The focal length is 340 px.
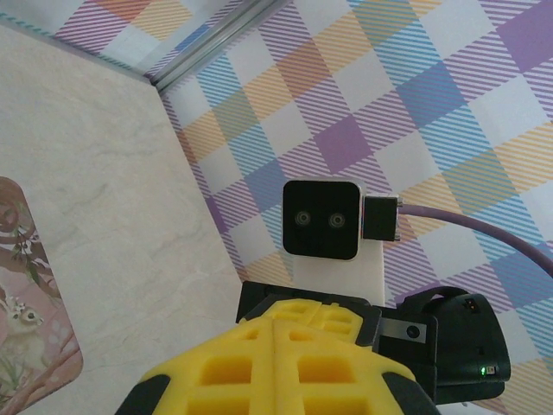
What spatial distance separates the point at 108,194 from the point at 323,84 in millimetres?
447

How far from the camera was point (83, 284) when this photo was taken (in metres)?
0.396

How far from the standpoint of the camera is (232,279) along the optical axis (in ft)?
2.186

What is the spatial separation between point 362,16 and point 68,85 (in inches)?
20.86

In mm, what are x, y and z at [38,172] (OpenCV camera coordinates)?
(-284, -44, 409)

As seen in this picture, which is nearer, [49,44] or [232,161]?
[49,44]

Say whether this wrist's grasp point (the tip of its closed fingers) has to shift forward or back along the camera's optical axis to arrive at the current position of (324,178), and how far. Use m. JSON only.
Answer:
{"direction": "forward", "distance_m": 0.088}

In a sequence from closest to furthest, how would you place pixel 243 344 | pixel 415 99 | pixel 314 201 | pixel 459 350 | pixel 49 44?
pixel 243 344 → pixel 314 201 → pixel 459 350 → pixel 49 44 → pixel 415 99

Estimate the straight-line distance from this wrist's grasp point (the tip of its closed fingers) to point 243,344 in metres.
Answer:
0.020

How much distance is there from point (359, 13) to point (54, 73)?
54.0cm

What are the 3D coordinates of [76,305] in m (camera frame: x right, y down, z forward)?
(-0.218, 0.108, 0.376)

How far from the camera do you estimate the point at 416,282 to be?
0.627 metres

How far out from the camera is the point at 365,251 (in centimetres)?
17.9

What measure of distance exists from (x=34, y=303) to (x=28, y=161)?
0.734 feet

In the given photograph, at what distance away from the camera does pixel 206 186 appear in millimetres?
784

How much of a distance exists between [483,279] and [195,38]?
0.741 metres

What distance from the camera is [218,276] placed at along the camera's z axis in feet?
2.069

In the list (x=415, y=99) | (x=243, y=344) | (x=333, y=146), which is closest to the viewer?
(x=243, y=344)

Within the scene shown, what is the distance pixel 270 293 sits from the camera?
0.183 metres

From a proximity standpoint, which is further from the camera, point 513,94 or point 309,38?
point 309,38

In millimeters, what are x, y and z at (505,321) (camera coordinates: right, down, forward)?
(403, 194, 577)

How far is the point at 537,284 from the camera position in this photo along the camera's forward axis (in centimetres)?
55.8

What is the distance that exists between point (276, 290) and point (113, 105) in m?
0.544

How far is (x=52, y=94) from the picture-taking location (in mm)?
483

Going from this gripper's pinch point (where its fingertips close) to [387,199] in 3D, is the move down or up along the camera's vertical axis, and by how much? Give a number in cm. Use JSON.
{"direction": "up", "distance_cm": 4.0}

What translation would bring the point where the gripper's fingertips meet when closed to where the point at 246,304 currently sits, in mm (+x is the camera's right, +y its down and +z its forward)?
(-14, 16, 88)
